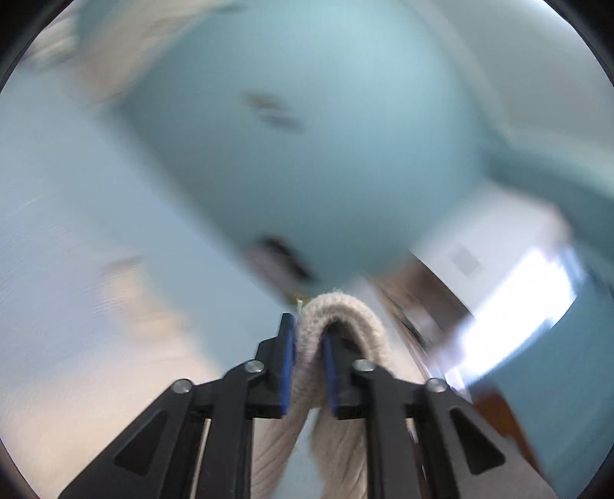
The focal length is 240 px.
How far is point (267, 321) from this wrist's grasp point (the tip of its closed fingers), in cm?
60.5

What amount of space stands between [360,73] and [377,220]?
3.652 feet

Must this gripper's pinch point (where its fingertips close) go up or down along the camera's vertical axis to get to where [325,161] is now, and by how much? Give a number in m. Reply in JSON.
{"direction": "up", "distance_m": 0.697}

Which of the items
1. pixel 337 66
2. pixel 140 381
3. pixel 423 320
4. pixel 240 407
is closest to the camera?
pixel 240 407

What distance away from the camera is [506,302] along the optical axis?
1.18m

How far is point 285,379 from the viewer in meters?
0.08

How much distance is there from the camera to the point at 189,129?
1279mm

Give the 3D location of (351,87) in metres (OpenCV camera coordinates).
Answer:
(0.293, -1.135, 1.237)

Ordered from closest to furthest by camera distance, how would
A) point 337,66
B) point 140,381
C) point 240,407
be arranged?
point 240,407
point 140,381
point 337,66

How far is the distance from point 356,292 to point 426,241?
2.570 feet

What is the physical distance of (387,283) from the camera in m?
1.98

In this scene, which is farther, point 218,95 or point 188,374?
point 218,95

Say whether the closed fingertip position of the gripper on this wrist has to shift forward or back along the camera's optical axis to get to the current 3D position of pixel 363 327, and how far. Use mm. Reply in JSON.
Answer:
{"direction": "back", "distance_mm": 26}

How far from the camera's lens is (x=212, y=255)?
658 mm

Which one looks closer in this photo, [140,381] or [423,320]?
[140,381]

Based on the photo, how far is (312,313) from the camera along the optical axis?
0.11 m

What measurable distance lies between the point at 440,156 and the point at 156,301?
6.364 ft

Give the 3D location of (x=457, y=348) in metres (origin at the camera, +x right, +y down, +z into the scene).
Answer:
(1.058, 0.623, 1.331)

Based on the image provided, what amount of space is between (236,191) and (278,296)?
3.231 ft

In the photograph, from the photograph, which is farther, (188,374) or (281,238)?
(281,238)

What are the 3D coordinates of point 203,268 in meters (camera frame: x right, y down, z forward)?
(-0.276, 0.022, 0.594)

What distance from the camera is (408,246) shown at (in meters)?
1.89

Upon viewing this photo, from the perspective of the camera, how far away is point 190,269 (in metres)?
0.54

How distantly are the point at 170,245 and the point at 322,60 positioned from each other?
1.46 m

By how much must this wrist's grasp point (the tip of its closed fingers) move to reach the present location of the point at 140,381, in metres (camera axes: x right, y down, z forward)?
(-0.262, 0.153, 0.136)

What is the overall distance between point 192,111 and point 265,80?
0.53 m

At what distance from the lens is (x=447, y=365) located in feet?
4.32
